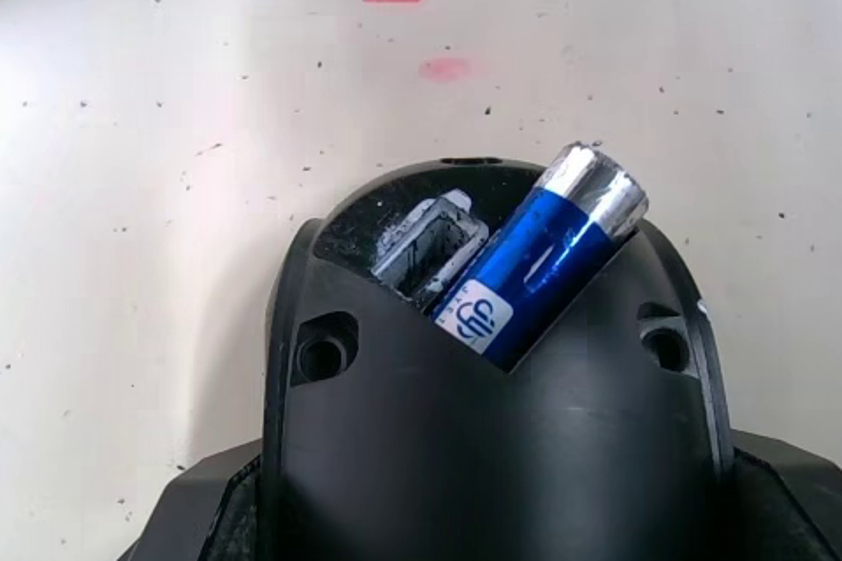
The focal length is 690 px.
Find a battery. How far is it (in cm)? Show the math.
Location: (584, 206)
Edge pixels: (472, 347), (618, 164)
Apparent size = √((618 - 472)² + (347 - 164)²) = 234 px
True size ≈ 3.0 cm
Depth = focal length × true size / apparent size = 690 × 3.0 / 234 = 8.8 cm
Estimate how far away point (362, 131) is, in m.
0.12
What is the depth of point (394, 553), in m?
0.08
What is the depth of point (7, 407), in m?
0.11
